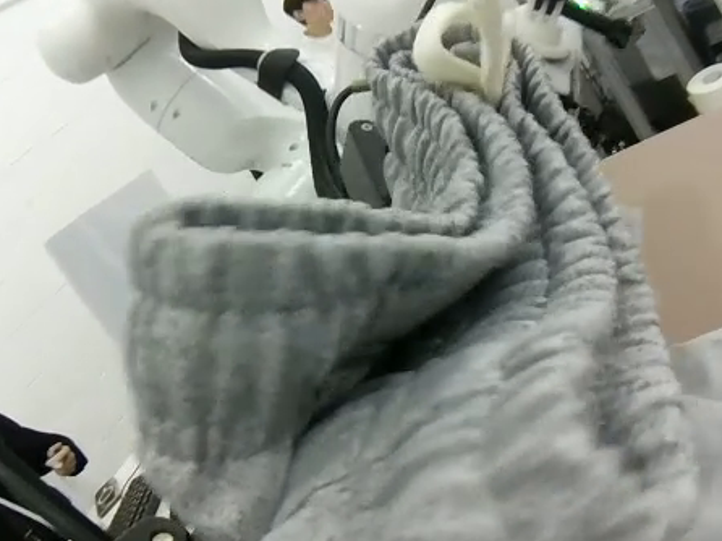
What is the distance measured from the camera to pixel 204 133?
68.7 cm

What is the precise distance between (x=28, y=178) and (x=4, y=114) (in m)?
0.362

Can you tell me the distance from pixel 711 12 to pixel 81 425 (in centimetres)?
356.2

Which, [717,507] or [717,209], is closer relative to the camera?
[717,507]

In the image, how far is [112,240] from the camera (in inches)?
34.23

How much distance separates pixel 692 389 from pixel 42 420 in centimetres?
251.8

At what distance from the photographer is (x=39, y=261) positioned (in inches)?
93.57

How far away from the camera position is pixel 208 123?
680 mm

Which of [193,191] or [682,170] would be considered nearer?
[682,170]

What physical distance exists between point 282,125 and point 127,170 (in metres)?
2.385

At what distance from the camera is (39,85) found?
2.550m

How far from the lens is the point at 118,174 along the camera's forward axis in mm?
2758

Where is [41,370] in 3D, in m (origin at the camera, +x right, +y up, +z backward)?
(-1.386, -0.429, -2.272)

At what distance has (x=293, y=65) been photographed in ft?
1.492

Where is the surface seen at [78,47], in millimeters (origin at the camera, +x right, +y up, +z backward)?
(-323, 260, -592)

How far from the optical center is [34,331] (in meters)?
2.291
